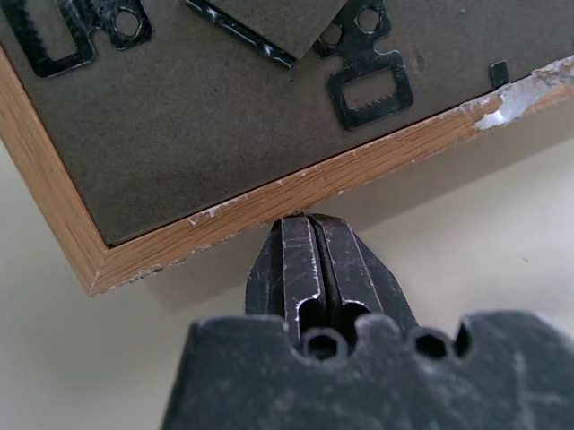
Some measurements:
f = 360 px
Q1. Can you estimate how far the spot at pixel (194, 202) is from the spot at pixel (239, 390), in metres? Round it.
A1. Roughly 0.06 metres in a straight line.

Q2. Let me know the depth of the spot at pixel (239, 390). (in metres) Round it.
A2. 0.04 metres, roughly.

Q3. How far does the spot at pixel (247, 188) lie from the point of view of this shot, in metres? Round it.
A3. Somewhere near 0.10 metres.

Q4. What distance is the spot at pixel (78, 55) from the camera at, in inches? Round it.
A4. Close to 4 inches.

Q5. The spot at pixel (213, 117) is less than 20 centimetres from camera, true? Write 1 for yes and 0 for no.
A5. 1

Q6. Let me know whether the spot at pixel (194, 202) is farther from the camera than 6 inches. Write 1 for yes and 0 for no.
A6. 0

